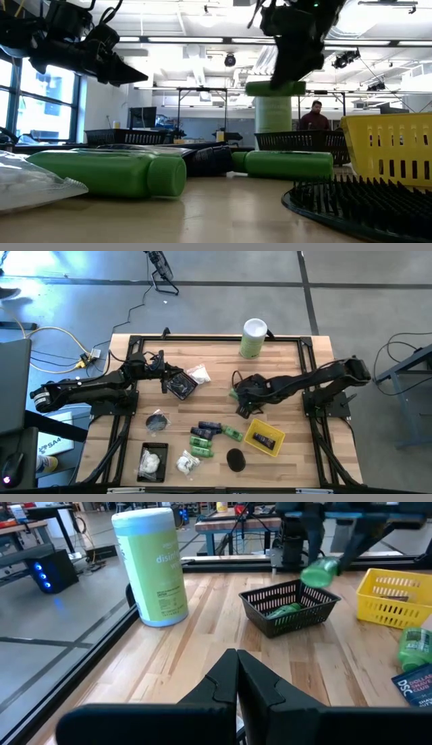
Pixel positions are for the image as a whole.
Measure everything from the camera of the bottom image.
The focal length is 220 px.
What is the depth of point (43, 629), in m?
2.346
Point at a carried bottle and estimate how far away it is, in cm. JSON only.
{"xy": [319, 571], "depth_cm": 27.5}
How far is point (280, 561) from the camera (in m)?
0.675
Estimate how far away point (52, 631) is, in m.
2.288
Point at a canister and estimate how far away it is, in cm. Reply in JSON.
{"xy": [151, 566], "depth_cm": 38.8}
